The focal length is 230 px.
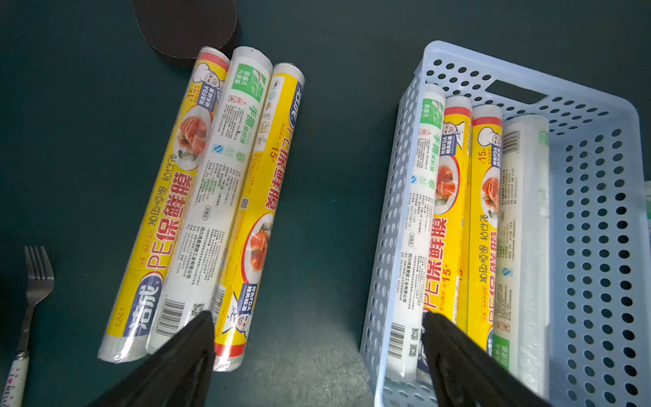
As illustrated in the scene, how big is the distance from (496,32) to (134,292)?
0.559 m

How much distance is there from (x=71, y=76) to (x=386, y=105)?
39.1 cm

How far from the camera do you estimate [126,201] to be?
25.5 centimetres

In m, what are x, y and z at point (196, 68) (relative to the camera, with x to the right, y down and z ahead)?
(-0.139, -0.134, 0.252)

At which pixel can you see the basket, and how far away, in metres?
[387,211], 0.254 metres

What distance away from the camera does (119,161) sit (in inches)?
10.32

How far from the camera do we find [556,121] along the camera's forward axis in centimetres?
27.5

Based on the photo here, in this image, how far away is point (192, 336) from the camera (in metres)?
0.079

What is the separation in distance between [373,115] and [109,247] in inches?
13.40

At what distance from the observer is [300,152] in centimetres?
28.6

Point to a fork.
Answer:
[35,282]

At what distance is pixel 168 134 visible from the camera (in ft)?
0.897

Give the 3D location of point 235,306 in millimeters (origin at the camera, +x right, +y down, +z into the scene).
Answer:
(-81, 94, 212)

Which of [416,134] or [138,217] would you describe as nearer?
[416,134]

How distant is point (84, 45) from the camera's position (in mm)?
282

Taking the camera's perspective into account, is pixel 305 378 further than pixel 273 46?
No

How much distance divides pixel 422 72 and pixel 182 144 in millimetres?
252

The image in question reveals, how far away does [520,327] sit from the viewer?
230mm
